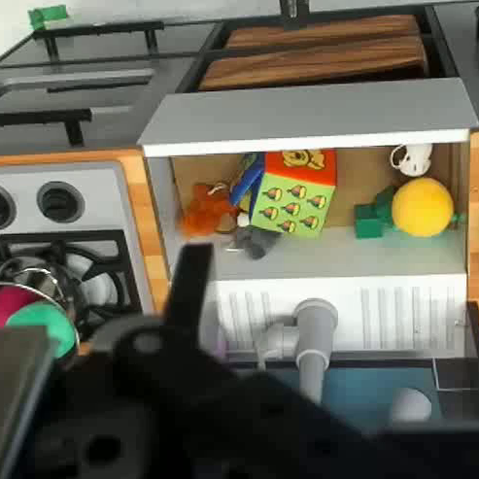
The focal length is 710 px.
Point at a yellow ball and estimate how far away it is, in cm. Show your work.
Pixel: (422, 209)
Edges: (392, 206), (453, 206)
Size in pixels = 453 - 392 = 61 px
Actual size ≈ 6.7 cm
Distance from the camera = focal length · actual size / size in pixels = 710 · 6.7 / 61 = 78.0 cm
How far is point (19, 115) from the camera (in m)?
0.842
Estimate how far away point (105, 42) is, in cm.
122.4
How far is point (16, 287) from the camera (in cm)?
77.2
